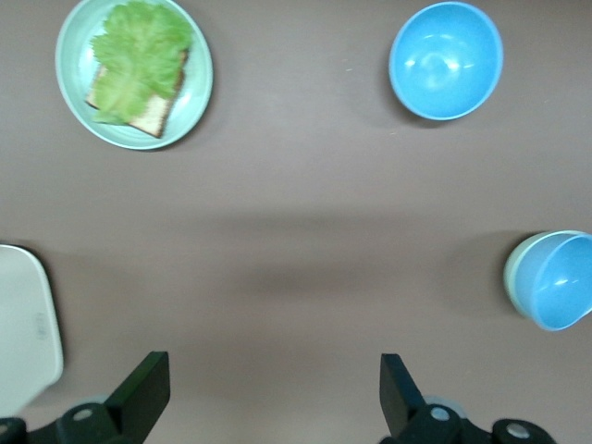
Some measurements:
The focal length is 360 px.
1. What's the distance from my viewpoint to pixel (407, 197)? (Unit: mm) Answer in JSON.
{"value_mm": 515}
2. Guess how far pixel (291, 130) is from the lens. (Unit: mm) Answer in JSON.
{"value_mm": 498}
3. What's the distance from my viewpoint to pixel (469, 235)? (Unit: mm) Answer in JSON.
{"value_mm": 526}
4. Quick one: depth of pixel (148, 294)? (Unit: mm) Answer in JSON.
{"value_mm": 547}
